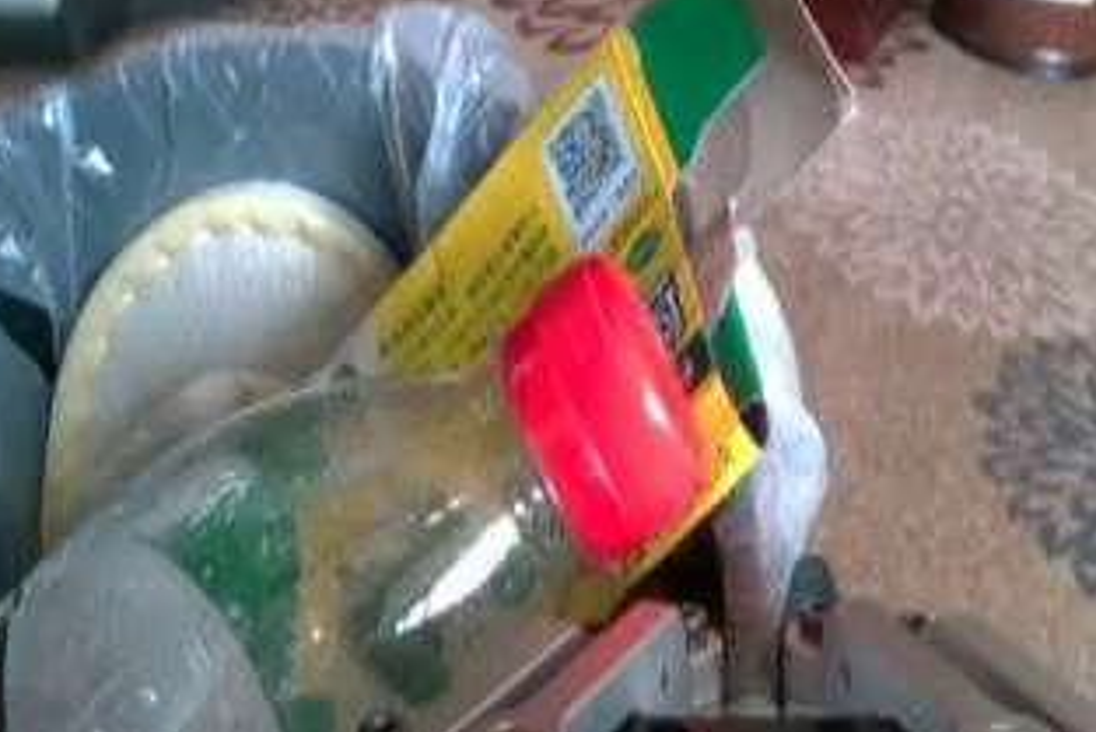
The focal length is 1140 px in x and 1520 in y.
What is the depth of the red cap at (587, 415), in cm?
14.9
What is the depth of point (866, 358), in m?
0.868
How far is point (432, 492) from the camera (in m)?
0.160
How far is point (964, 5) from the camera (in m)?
1.336
